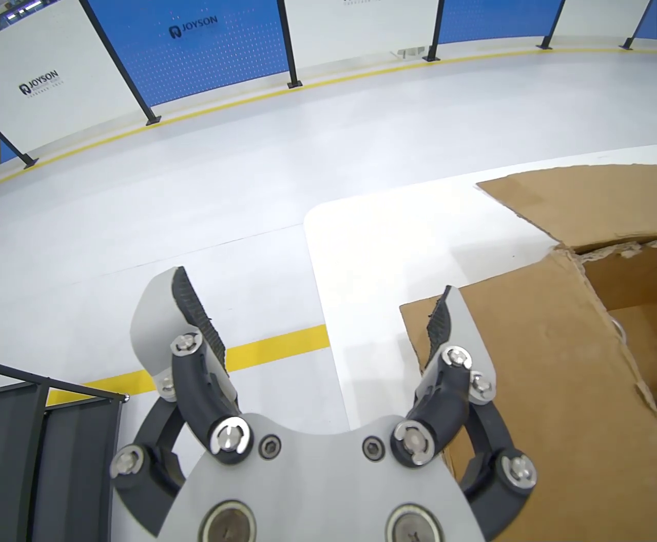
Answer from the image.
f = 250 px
### In this picture, how far from the camera is the spot at (518,128)? In centimeters, please.
roughly 157.8 cm

### Hey, which is nearer the camera, the spot at (96,375) or the spot at (195,66)?
the spot at (96,375)

### How much larger is the depth of the spot at (89,467) than that of the spot at (464,387)? In centimeters, please.
roughly 70.3 cm

